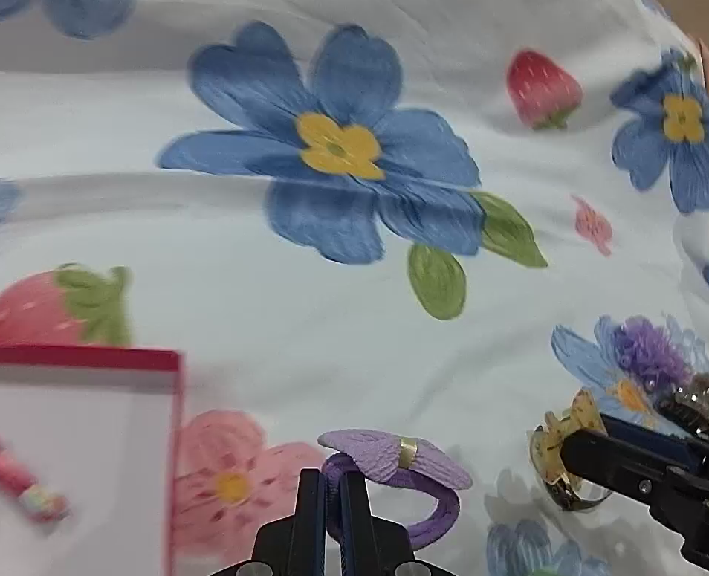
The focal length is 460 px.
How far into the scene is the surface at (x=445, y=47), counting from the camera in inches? 16.8 inches
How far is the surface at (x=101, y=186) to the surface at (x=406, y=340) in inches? 8.4 inches
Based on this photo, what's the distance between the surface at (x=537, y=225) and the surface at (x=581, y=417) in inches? 11.5 inches
